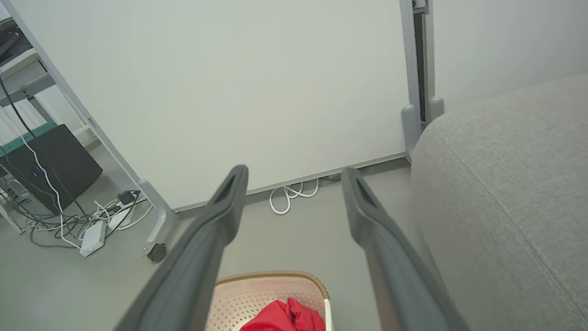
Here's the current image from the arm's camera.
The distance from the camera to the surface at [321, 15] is 57.2 cm.
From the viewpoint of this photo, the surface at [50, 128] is 164.3 cm away.
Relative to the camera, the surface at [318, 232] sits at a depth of 73.4 cm.
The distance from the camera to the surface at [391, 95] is 67.9 cm.
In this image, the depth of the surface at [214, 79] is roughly 66.9 cm.
